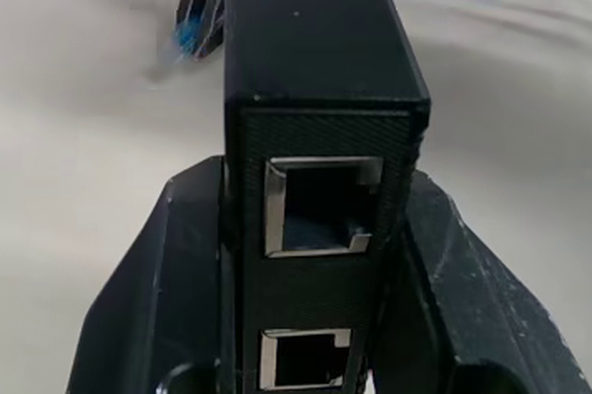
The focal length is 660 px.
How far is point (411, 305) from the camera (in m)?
0.069
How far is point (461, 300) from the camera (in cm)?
6.5
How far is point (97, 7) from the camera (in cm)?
33.8
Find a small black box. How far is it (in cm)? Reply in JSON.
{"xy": [326, 93], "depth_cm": 6.4}
